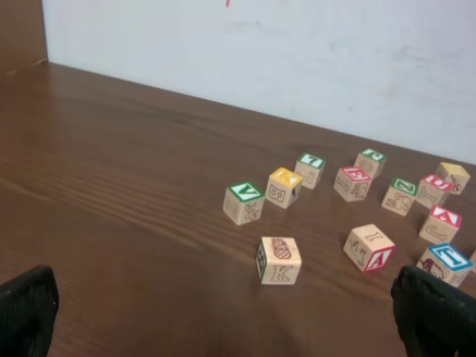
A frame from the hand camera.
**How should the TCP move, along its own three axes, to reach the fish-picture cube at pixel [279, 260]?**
right: 4.7cm / down: 13.0cm / forward: 15.6cm

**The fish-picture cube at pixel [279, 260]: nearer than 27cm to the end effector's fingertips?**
yes

